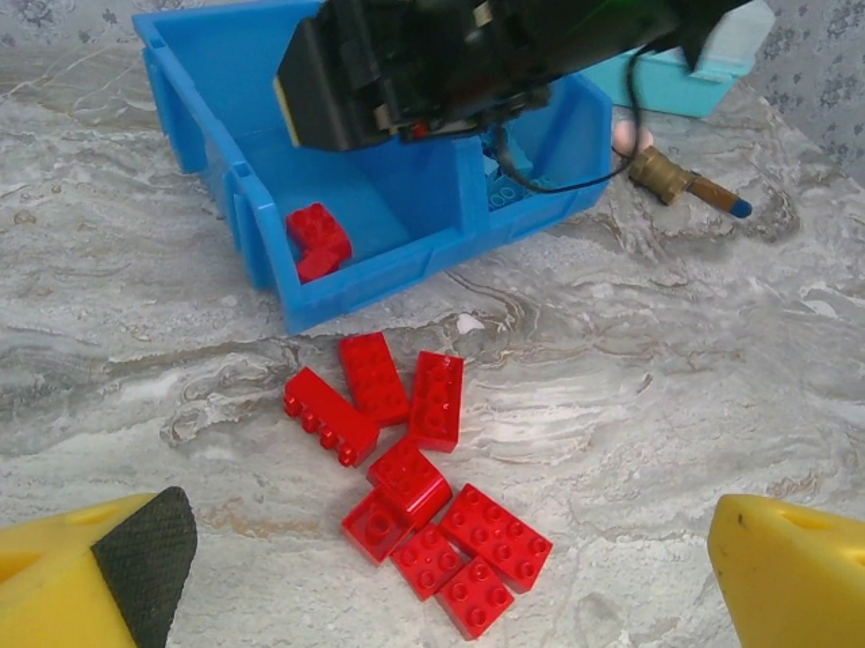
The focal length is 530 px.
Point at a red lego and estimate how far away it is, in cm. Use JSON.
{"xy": [476, 523], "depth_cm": 31.8}
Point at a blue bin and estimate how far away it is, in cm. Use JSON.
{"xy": [410, 203], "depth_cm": 43.6}
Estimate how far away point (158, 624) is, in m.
0.085
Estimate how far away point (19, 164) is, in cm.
41.6
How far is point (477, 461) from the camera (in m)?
0.359
